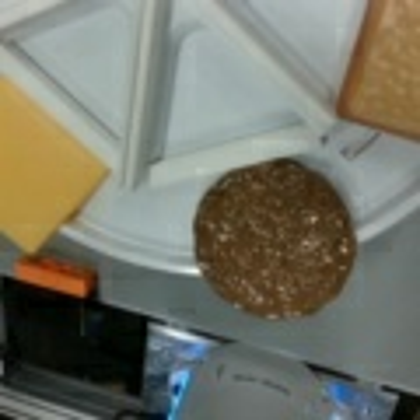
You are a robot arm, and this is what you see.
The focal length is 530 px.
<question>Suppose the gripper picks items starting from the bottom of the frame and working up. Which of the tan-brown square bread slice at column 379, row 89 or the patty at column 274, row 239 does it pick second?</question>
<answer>the tan-brown square bread slice</answer>
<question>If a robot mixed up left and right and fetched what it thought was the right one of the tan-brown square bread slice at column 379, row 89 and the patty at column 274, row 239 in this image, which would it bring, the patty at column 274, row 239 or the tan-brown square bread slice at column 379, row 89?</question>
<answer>the patty</answer>
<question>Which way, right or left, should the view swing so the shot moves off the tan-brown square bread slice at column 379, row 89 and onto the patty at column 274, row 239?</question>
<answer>left</answer>
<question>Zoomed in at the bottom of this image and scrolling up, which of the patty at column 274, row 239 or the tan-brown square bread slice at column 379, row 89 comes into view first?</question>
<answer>the patty</answer>
